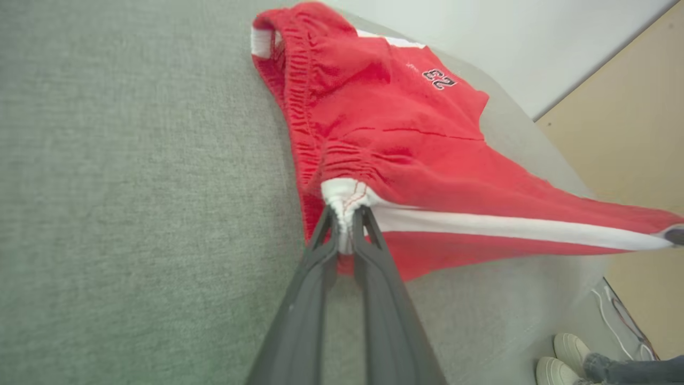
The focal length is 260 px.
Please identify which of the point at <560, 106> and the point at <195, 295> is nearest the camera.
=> point at <195, 295>
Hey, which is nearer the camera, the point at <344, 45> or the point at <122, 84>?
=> point at <122, 84>
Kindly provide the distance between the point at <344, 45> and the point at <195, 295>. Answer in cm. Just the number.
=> 18.7
